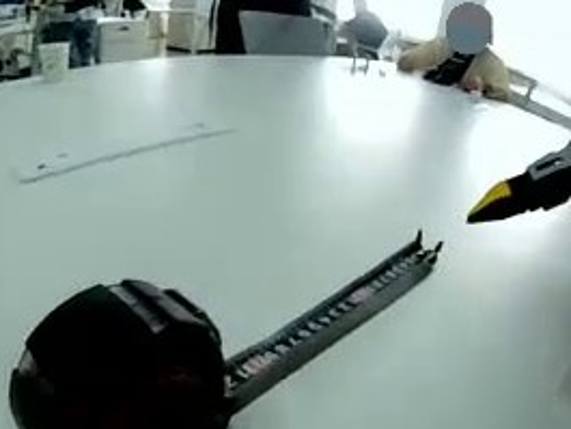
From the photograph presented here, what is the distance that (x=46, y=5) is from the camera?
2361 millimetres

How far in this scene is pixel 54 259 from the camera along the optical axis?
0.30 m

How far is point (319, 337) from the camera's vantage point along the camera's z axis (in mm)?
259

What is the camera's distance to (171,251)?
0.34m

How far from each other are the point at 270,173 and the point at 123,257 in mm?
225

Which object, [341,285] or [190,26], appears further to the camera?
[190,26]

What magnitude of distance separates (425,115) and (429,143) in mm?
264

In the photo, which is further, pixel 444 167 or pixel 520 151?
pixel 520 151

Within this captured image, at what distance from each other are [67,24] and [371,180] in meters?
2.66

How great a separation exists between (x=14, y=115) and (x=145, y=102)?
0.725 feet

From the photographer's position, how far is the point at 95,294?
148 mm

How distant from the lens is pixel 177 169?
48.0 centimetres

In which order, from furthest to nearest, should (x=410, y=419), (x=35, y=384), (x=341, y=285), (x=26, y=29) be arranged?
(x=26, y=29) > (x=341, y=285) > (x=410, y=419) > (x=35, y=384)

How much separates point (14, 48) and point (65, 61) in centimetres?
223.5

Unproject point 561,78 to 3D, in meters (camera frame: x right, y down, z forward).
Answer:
(3.157, -1.745, 4.428)

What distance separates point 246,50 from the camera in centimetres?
144.2

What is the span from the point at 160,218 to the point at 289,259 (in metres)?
0.12

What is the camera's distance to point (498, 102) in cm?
171.0

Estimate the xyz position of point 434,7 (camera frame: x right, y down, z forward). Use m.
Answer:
(1.818, -2.625, 5.005)

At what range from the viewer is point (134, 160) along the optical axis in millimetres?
492

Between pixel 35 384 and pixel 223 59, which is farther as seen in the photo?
pixel 223 59

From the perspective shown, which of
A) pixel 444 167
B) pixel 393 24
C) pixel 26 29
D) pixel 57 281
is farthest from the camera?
pixel 393 24

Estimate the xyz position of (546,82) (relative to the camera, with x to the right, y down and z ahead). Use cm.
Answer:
(300.5, -168.8, 454.9)
